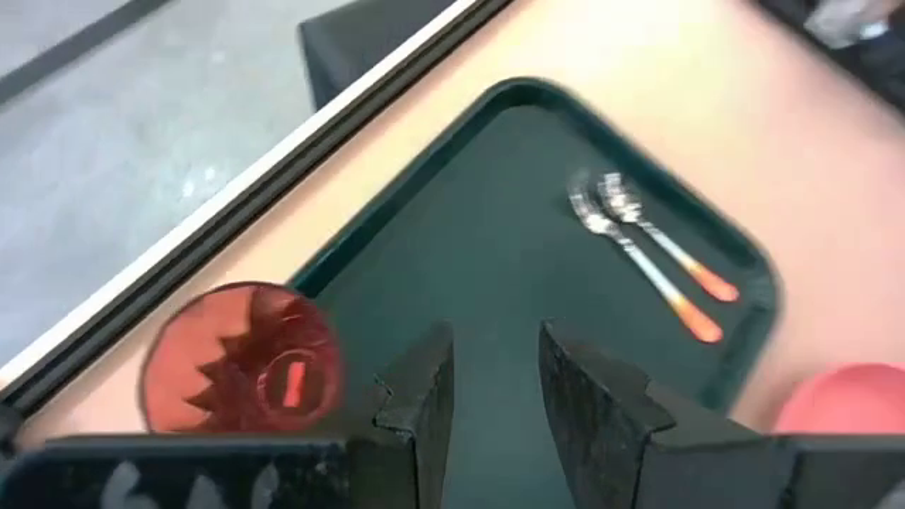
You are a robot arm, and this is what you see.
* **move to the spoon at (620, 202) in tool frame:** 15.1 cm right; 4.8 cm down; 35.1 cm forward
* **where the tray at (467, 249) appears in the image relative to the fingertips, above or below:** above
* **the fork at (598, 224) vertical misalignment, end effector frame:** 6.8 cm down
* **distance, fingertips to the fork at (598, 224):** 37.4 cm
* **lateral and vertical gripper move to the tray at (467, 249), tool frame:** 0.1 cm left; 8.9 cm down
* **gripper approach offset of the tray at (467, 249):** 32.7 cm
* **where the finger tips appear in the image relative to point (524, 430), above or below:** above
